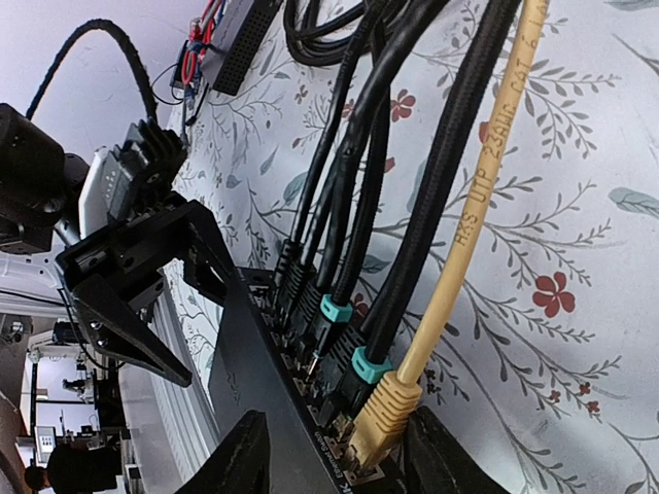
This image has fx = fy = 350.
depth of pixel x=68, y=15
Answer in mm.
417 mm
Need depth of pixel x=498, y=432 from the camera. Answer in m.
0.098 m
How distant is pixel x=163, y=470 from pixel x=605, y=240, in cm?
58.6 cm
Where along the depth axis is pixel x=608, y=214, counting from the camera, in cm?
8.1 cm
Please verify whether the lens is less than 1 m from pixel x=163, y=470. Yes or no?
yes
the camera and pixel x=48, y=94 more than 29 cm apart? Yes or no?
yes
